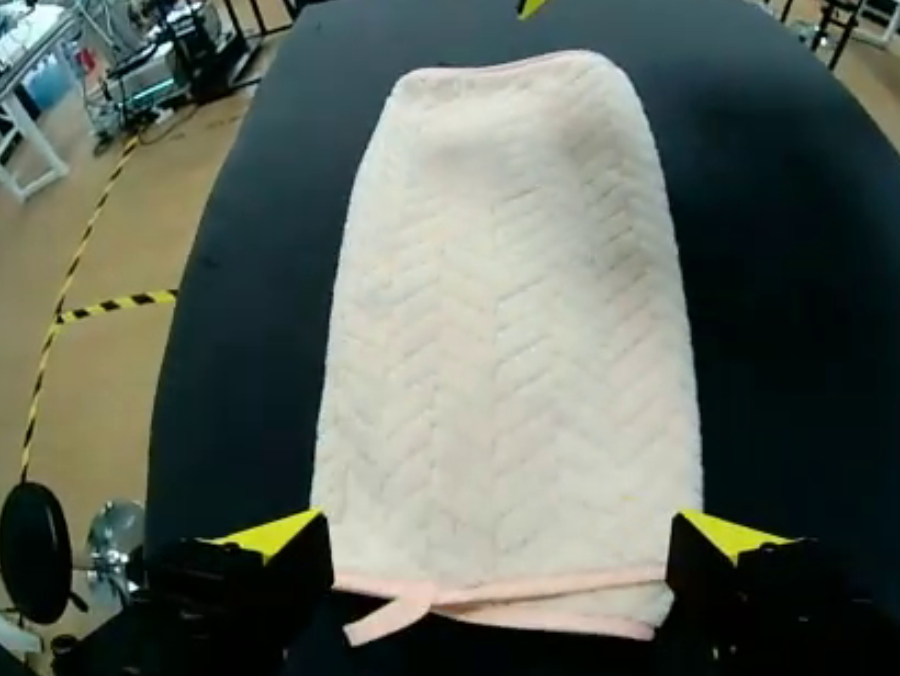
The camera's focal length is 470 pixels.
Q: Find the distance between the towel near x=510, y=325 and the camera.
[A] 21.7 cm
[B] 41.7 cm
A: A
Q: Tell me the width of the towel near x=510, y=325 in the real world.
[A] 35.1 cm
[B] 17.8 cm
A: B
